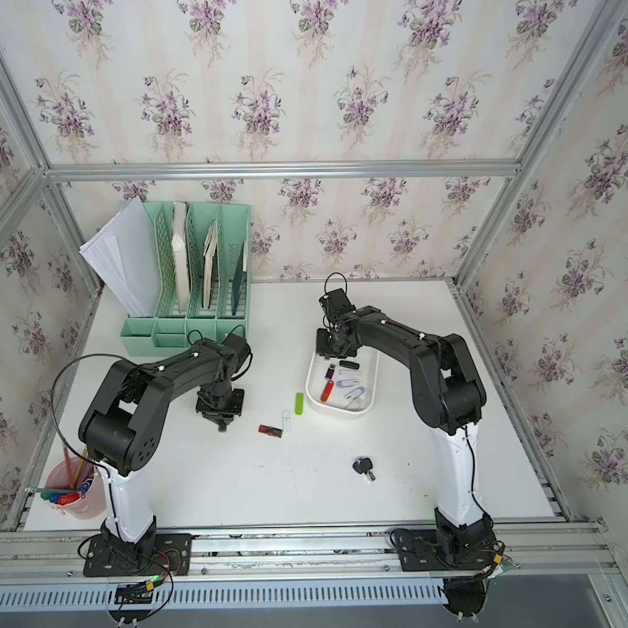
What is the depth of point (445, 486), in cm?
64.7
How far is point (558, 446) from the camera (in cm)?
89.0
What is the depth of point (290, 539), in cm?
77.7
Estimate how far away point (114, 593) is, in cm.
71.1
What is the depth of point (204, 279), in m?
1.064
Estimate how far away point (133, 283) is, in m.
1.001
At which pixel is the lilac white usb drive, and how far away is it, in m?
(360, 392), 0.971 m
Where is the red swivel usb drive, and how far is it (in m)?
(274, 432), 0.905 m
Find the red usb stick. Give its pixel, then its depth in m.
(325, 395), 0.960 m
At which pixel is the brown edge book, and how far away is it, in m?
(209, 257), 0.999 m
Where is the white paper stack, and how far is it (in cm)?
(126, 252), 96.2 cm
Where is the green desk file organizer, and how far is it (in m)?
(202, 262), 1.016 m
